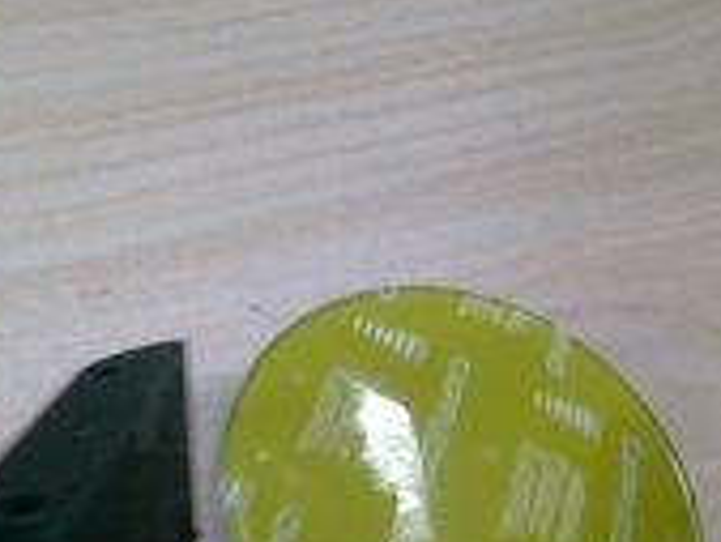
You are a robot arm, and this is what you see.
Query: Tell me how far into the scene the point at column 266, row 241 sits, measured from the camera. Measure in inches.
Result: ~5.9 inches
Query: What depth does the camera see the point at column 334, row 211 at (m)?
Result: ~0.155 meters
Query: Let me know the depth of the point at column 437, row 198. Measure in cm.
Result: ~15.7 centimeters
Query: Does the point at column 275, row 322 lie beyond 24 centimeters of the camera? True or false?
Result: false
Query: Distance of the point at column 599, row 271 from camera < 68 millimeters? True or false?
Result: false
